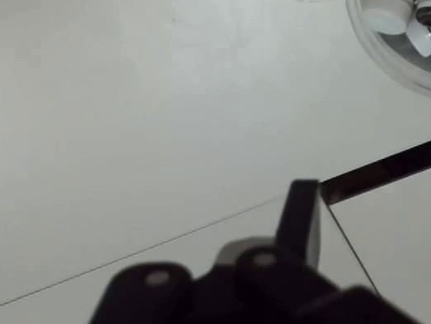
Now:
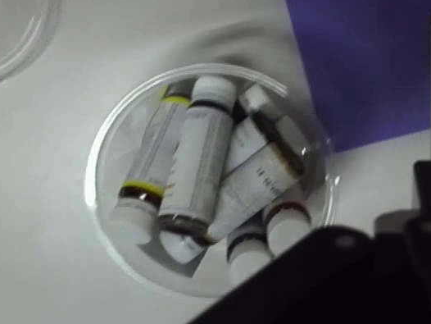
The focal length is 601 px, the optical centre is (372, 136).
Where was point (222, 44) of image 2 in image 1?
out of view
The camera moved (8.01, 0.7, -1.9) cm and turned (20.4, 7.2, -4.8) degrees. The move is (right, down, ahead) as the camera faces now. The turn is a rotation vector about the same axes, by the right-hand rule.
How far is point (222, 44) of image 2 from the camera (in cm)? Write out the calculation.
Same point in image 1: out of view, so can't triangulate
Estimated depth ≈ 34.7 cm
